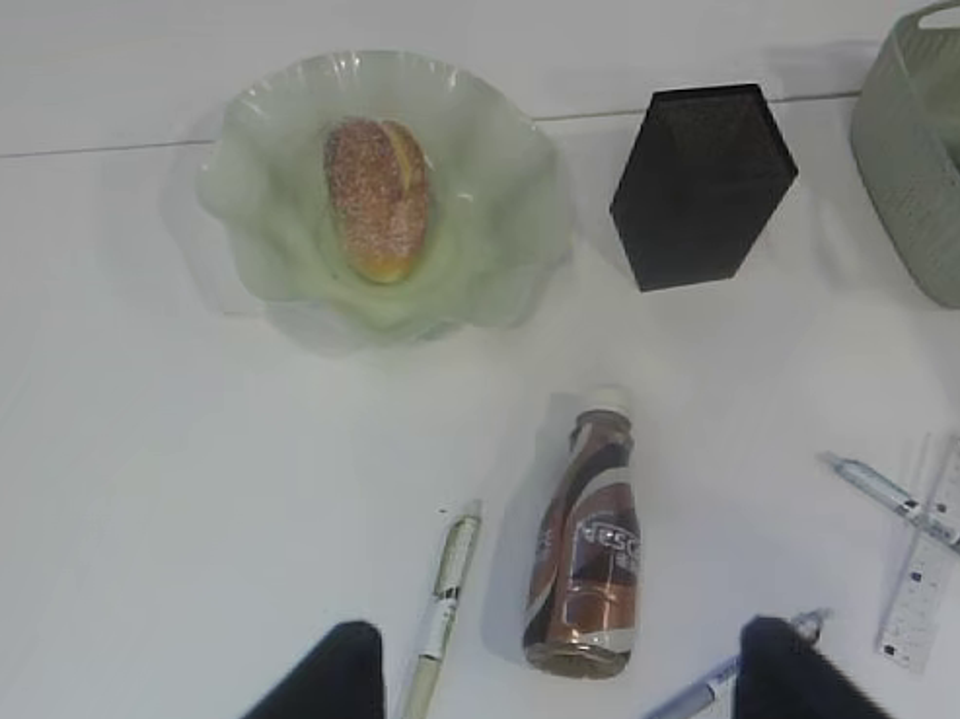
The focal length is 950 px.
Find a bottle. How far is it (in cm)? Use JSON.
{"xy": [585, 552], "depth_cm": 49.6}
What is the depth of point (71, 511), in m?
0.51
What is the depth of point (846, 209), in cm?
71.1
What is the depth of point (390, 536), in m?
0.54
